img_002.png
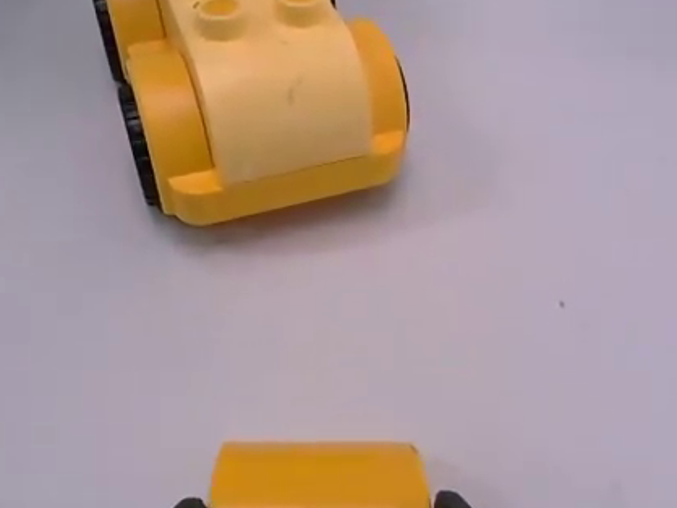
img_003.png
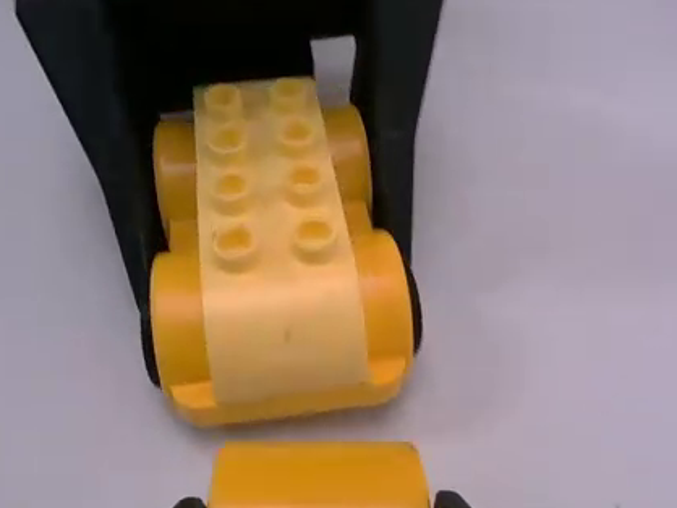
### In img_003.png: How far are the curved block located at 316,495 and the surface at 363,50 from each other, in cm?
11.3

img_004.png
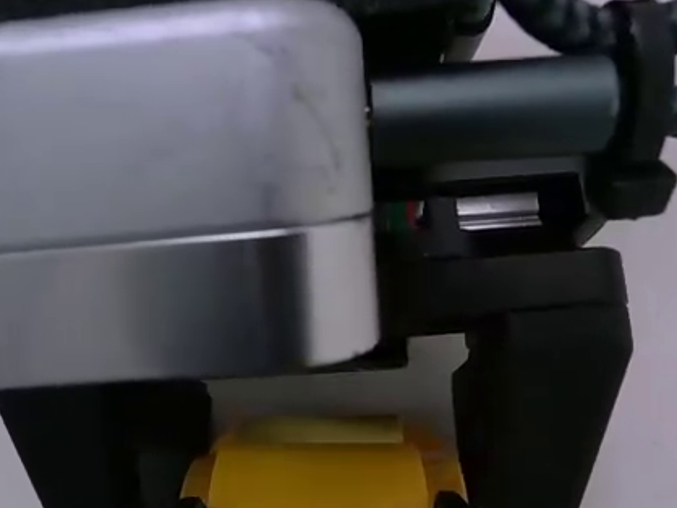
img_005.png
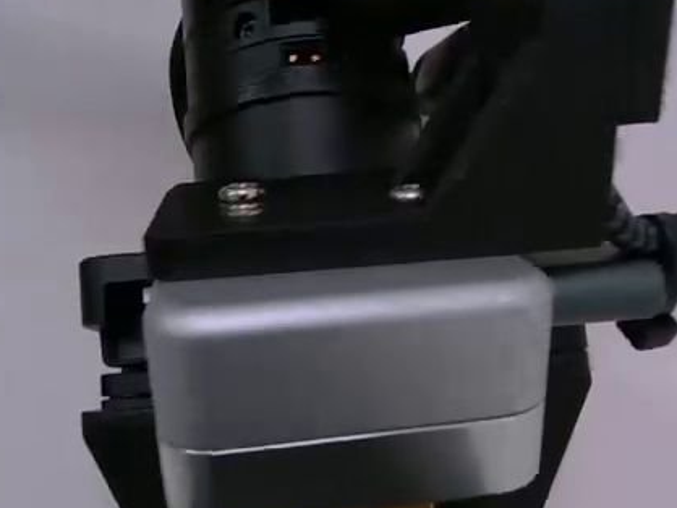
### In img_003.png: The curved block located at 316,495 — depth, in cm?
8.7

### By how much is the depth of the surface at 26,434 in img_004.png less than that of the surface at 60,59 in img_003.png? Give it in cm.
4.9

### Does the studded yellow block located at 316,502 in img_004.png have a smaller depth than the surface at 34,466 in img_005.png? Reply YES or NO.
YES

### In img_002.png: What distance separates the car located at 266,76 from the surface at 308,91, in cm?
0.9

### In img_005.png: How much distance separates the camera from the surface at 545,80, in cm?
6.8

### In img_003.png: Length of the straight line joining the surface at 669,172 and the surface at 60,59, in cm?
19.1

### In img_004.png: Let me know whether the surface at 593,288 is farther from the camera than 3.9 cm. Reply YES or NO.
YES

